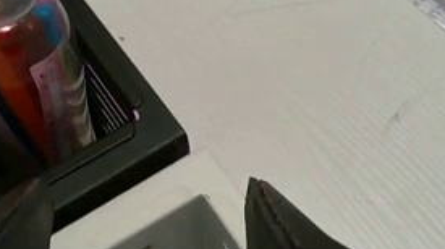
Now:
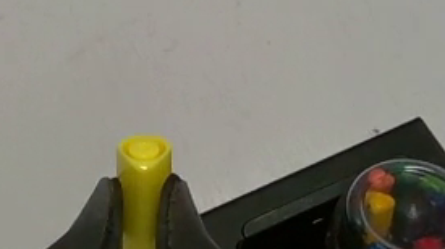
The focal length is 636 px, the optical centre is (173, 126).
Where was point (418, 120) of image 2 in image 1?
out of view
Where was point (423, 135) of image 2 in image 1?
out of view
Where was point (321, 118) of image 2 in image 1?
hidden
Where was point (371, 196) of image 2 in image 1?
out of view
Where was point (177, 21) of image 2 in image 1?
out of view
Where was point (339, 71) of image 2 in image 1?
out of view
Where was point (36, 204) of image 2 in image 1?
out of view
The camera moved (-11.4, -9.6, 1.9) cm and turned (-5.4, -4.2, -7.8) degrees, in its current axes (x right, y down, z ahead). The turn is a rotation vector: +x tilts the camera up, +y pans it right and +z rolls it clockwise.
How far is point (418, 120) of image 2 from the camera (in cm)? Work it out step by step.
Same point in image 1: out of view, so can't triangulate
Estimated depth ≈ 24.1 cm
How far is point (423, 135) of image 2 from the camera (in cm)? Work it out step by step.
Same point in image 1: out of view, so can't triangulate
Estimated depth ≈ 23.7 cm
